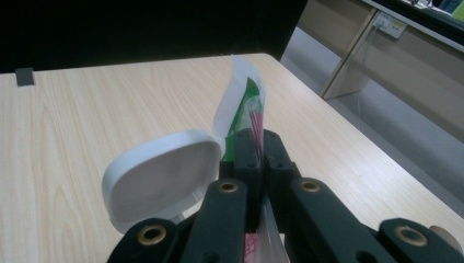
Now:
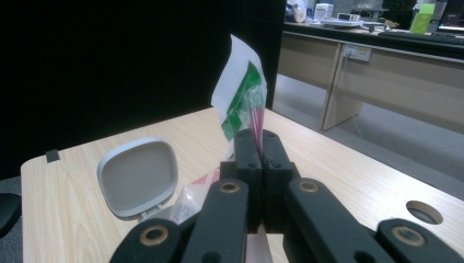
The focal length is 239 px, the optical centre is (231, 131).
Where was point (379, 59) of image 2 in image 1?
[410, 40]
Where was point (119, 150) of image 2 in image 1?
[146, 154]
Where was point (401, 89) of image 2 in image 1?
[418, 78]
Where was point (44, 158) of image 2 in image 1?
[13, 78]
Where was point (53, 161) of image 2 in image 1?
[25, 85]
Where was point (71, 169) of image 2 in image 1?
[50, 102]
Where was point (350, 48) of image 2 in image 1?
[384, 18]
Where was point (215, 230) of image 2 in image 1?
on the gripper
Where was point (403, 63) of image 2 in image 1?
[434, 50]
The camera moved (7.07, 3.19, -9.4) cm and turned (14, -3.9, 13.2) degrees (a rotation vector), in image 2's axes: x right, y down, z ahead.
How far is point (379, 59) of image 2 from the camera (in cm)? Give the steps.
Match in image 1: (410, 40)
Lens distortion: small
Without the rotation = (410, 40) rotated by (-14, 3.9, -13.2) degrees = (402, 61)
Disparity in x = 402 - 379 = 23 px
Pixels from centre = 402 - 231 = 171 px
Depth = (focal length * move right - pixels from centre * move ahead) / disparity = (239 * 7.07 - 171 * (-9.4)) / 23 = (1689.73 - (-1607.4)) / 23 = 3297.13 / 23 = 143.4 cm
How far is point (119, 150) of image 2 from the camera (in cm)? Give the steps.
Match in image 1: (146, 154)
Lens distortion: small
Without the rotation = (146, 154) rotated by (-14, 3.9, -13.2) degrees = (174, 232)
Disparity in y = 232 - 150 = 82 px
Pixels from centre = 232 - 131 = 101 px
Depth = (focal length * move down - pixels from centre * move ahead) / disparity = (239 * 3.19 - 101 * (-9.4)) / 82 = (762.41 - (-949.4)) / 82 = 1711.81 / 82 = 20.9 cm
